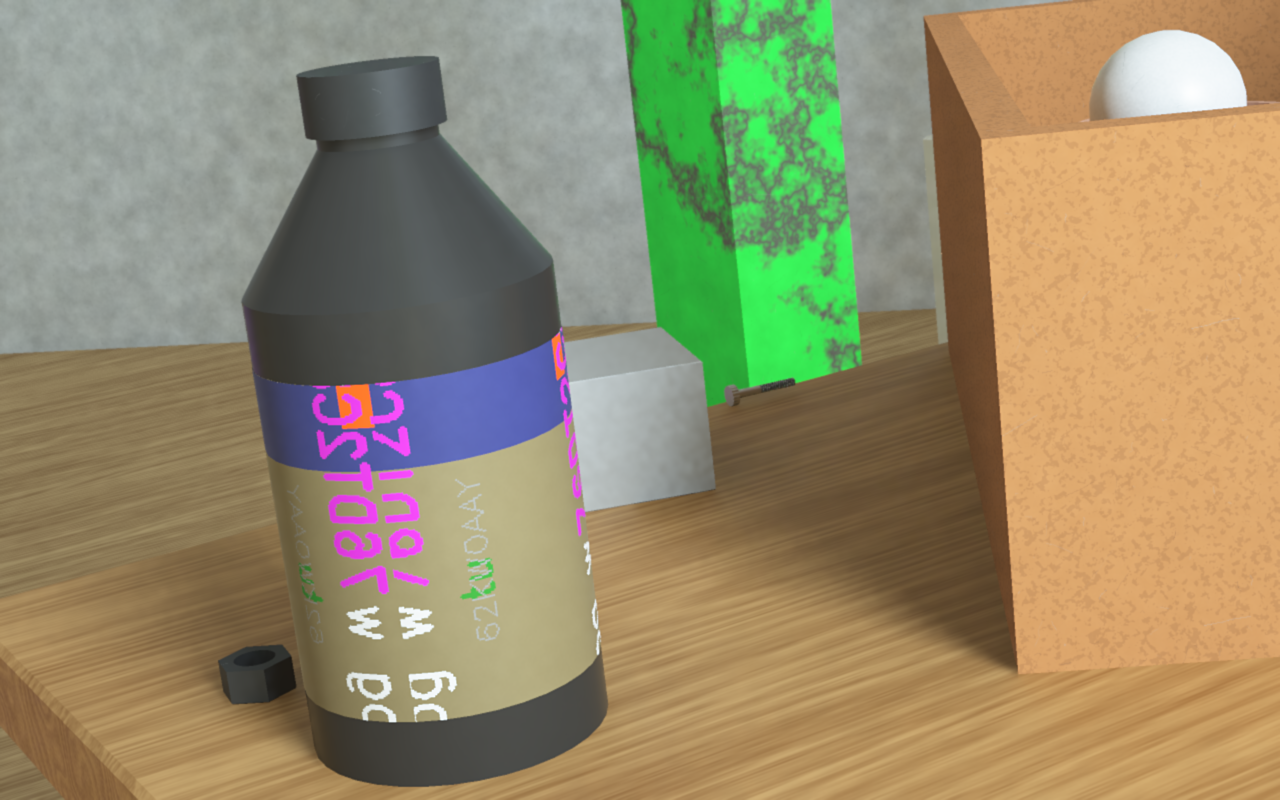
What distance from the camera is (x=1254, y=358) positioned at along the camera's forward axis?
439mm

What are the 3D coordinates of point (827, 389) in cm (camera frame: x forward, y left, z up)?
(71.7, -6.5, 0.4)

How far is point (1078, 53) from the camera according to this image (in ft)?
2.322

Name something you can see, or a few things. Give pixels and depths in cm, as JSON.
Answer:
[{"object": "nut", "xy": [257, 674], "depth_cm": 49.4}, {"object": "bolt", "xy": [736, 395], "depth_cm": 70.6}]

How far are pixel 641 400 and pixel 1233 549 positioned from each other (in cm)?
20.6

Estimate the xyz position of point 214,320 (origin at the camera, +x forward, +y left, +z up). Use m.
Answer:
(4.498, 0.922, 0.172)

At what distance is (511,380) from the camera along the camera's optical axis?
1.400ft

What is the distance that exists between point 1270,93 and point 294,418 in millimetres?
413

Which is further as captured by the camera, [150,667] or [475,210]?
[150,667]

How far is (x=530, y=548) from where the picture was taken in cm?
43.5

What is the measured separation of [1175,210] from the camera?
17.02 inches

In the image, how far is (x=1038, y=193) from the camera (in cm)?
43.4

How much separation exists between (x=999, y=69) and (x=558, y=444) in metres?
0.329

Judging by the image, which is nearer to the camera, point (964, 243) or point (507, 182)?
point (964, 243)

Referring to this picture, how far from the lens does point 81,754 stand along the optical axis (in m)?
0.494

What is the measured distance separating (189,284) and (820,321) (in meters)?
2.787

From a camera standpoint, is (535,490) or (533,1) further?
(533,1)

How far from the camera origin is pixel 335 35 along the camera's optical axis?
424.3 cm
